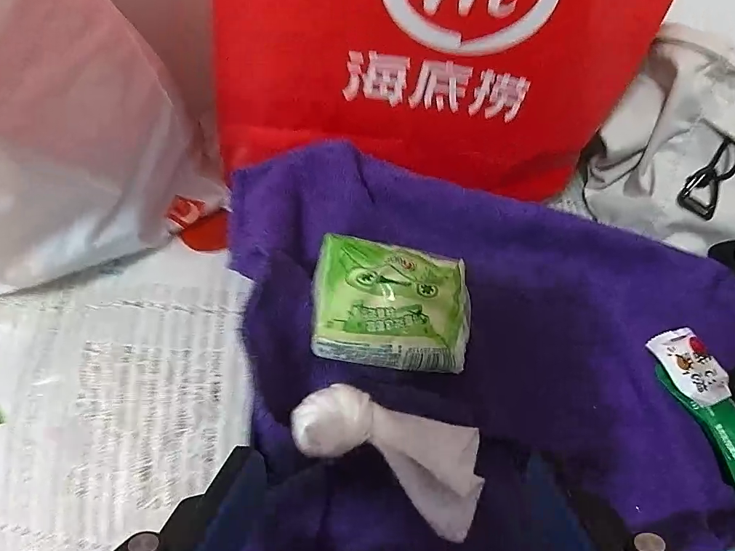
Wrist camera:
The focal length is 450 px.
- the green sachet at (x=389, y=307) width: 73 millimeters
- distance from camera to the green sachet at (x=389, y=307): 196 millimeters
